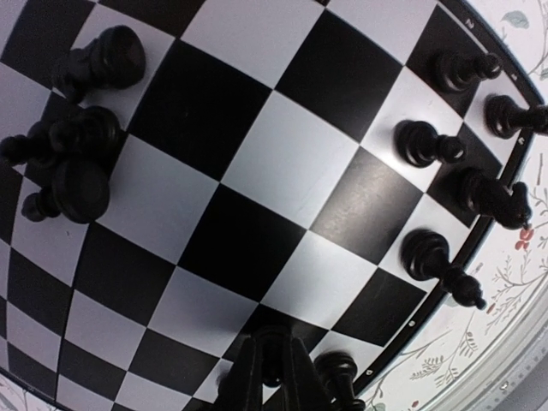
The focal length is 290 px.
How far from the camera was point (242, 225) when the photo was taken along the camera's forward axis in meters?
0.090

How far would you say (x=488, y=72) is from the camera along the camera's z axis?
0.064 metres

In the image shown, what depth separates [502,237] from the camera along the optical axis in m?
0.127

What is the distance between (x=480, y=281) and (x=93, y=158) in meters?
0.189

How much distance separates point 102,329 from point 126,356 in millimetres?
16

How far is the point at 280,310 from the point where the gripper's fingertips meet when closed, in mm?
14

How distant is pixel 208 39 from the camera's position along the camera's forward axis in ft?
0.244

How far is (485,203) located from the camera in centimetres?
8.4

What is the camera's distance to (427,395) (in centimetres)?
15.7

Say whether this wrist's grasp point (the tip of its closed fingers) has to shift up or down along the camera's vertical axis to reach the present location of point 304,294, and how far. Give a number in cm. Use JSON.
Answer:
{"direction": "up", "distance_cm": 1.9}

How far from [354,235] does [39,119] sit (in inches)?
4.47

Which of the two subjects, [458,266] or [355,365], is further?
[355,365]

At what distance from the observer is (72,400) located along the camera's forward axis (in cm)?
10.7

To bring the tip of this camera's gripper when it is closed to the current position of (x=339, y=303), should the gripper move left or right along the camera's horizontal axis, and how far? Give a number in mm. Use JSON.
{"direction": "right", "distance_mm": 25}

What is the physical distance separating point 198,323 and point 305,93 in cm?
8.6

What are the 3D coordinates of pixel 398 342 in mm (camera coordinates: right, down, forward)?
(57, 64, 113)

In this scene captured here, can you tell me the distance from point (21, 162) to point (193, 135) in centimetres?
5.2

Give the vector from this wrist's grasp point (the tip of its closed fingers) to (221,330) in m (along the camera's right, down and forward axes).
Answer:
(-0.019, -0.004, 0.006)

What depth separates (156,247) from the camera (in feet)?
0.292

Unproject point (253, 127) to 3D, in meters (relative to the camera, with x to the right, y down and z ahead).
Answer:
(-0.005, -0.021, 0.083)

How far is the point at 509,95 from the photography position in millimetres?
89

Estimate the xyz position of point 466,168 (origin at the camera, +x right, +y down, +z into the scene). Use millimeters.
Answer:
(74, -13, 94)

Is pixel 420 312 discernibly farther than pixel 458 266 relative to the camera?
Yes

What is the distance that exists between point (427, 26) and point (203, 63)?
0.077 meters
